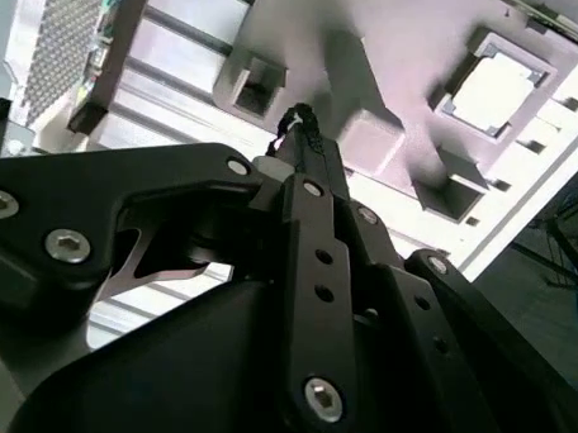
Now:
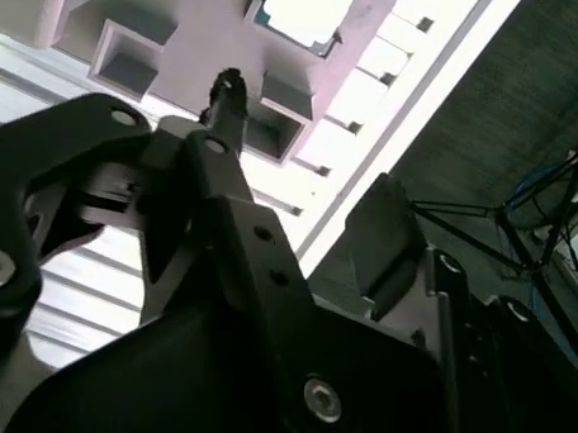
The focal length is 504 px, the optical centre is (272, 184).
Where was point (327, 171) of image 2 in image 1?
[475, 222]
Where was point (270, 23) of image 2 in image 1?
[455, 112]
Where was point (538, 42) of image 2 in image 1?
out of view
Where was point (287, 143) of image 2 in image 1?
[461, 205]
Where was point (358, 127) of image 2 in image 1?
[506, 186]
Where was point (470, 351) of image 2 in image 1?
on the gripper
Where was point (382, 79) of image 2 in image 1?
[530, 147]
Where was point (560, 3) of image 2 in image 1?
out of view
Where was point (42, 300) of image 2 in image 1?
hidden
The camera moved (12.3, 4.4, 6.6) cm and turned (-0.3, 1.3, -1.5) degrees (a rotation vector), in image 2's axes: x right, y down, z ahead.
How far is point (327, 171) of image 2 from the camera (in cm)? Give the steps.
In image 1: (475, 222)
Lens distortion: small
With the camera's turn undone = (475, 222) rotated by (0.3, -1.3, 1.5) degrees = (461, 224)
Shift in x = 461 − 327 = 134 px
Pixels from centre = 461 − 272 = 189 px
Depth = (focal length × move right − pixels from centre × move ahead) / shift = (504 × 12.3 − 189 × 6.6) / 134 = (6199.2 − 1247.4) / 134 = 4951.8 / 134 = 37.0 cm
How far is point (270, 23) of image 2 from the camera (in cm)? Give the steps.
In image 1: (455, 112)
Lens distortion: small
With the camera's turn undone = (455, 112) rotated by (0.3, -1.3, 1.5) degrees = (444, 115)
Shift in x = 444 − 270 = 174 px
Pixels from centre = 444 − 272 = 172 px
Depth = (focal length × move right − pixels from centre × move ahead) / shift = (504 × 12.3 − 172 × 6.6) / 174 = (6199.2 − 1135.2) / 174 = 5064 / 174 = 29.1 cm
